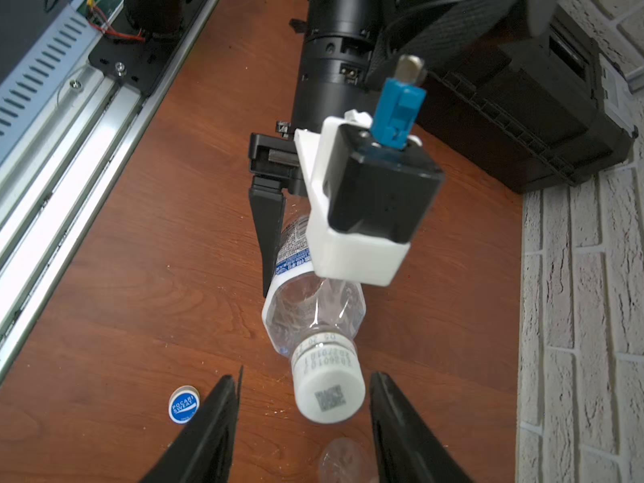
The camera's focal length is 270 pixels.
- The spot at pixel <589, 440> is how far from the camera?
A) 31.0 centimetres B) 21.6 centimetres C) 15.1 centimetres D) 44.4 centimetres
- D) 44.4 centimetres
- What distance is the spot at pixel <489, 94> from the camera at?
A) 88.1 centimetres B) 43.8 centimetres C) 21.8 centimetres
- B) 43.8 centimetres
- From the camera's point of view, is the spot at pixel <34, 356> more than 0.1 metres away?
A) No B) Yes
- B) Yes
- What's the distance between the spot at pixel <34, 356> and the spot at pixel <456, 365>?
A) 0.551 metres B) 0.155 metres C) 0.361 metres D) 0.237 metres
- A) 0.551 metres
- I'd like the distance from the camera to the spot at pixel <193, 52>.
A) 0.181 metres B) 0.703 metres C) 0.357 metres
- C) 0.357 metres
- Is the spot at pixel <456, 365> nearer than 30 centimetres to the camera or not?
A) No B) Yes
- A) No
